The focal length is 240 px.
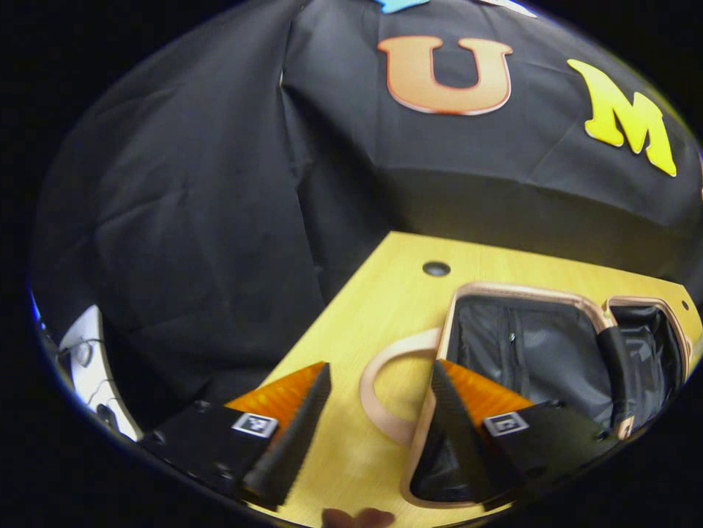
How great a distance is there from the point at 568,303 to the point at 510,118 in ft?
1.20

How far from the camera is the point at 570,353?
0.452ft

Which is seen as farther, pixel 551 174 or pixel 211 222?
pixel 211 222

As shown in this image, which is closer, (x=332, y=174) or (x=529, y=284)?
(x=529, y=284)

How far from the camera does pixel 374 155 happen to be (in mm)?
442

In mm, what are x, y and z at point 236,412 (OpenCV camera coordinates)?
(-51, 67, 68)

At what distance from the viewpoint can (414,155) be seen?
40.0 centimetres

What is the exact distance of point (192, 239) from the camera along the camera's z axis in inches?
15.58

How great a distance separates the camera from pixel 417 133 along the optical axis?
372mm

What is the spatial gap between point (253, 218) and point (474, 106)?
51.1cm

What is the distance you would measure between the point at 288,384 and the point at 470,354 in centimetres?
15.4

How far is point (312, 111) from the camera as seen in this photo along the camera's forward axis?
0.41m

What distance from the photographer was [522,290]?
21.4 centimetres

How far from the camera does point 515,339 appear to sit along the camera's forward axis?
0.575 ft

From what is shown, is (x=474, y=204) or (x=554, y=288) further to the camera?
(x=474, y=204)

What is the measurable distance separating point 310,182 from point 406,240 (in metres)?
0.27

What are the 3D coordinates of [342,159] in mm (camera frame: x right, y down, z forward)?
(-28, -266, 477)
